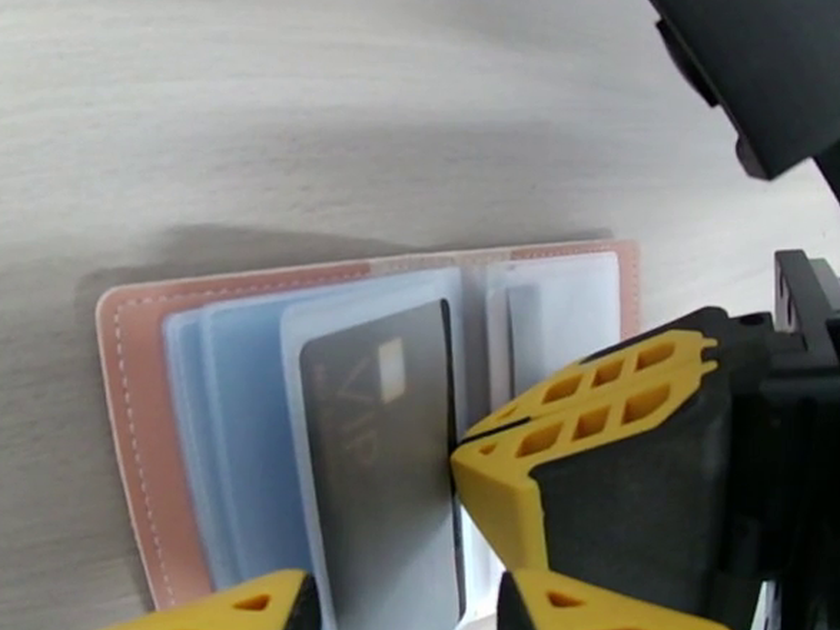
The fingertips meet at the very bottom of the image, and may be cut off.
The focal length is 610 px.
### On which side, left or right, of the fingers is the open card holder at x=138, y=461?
Left

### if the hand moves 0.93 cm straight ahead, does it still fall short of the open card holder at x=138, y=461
Yes

